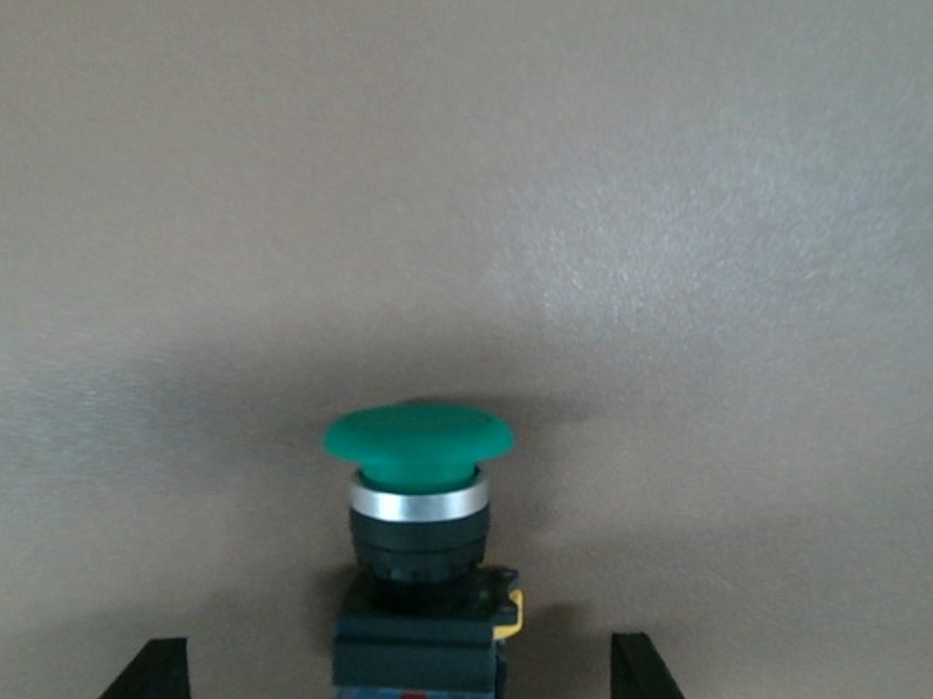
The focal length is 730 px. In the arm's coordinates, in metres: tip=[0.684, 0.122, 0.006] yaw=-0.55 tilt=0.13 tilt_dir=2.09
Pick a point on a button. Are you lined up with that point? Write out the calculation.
Button: at (410, 590)
Where the gripper would land: (400, 650)
Gap right in the image: about 0.005 m
Gap up in the image: about 0.019 m
Image right, in the arm's axes = (cos(yaw), sin(yaw)) = (cos(-0.55), sin(-0.55)) = (0.853, -0.523)
Image up, in the arm's axes = (-sin(yaw), cos(yaw)) = (0.523, 0.853)
Move = gap right * image right + gap up * image up = 0.005 * (0.853, -0.523) + 0.019 * (0.523, 0.853) = (0.014, 0.014) m
Target = tip + move = (0.684, 0.122) + (0.014, 0.014) = (0.698, 0.136) m
Distance to move = sqrt(0.014^2 + 0.014^2) = 0.01980 m
Lined up (within 0.02 m)? 0.01980 < 0.02, so yes
